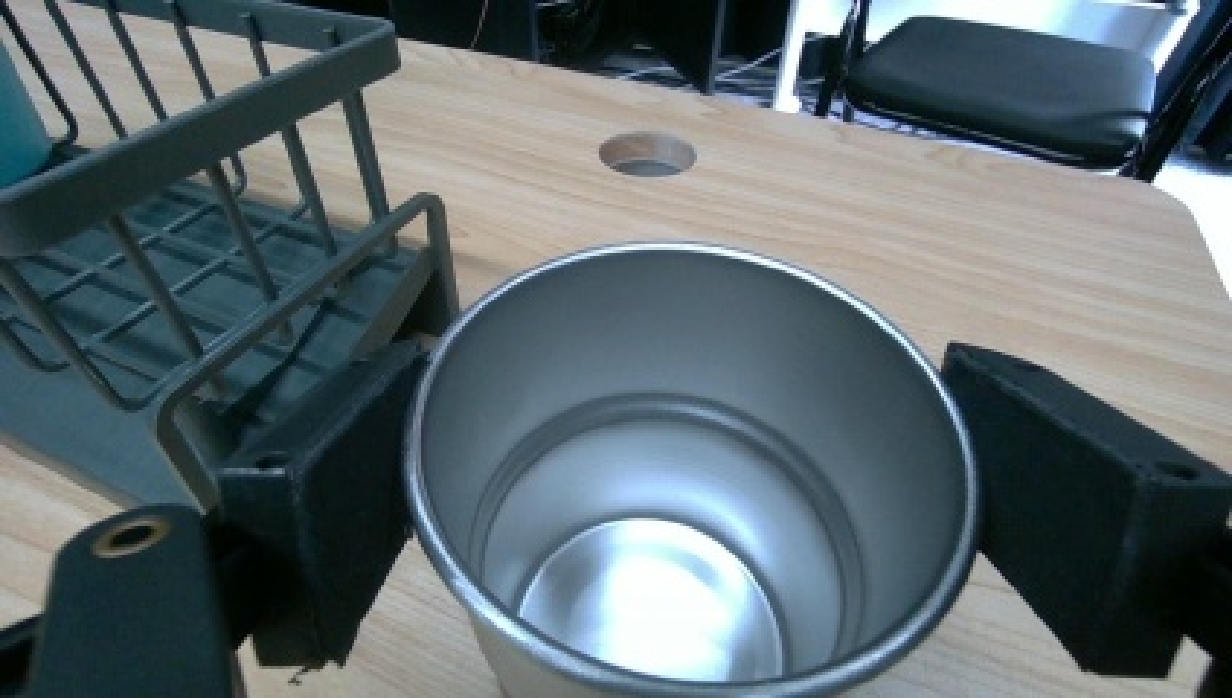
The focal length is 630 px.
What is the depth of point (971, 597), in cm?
15.5
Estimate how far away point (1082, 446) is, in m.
0.07
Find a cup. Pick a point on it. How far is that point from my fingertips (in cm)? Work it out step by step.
Where the fingertips would meet: at (665, 385), depth ≈ 11.2 cm
Cup: at (690, 460), depth ≈ 13.4 cm
Ahead = object depth - fingertip depth = 13.4 - 11.2 = 2.2 cm
Right of the fingertips ≈ 0.7 cm
Down from the fingertips ≈ 1.7 cm
Straight-line distance = sqrt(ahead^2 + right^2 + down^2) = sqrt(2.2^2 + 0.7^2 + 1.7^2) = 2.9 cm
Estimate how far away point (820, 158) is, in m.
0.32
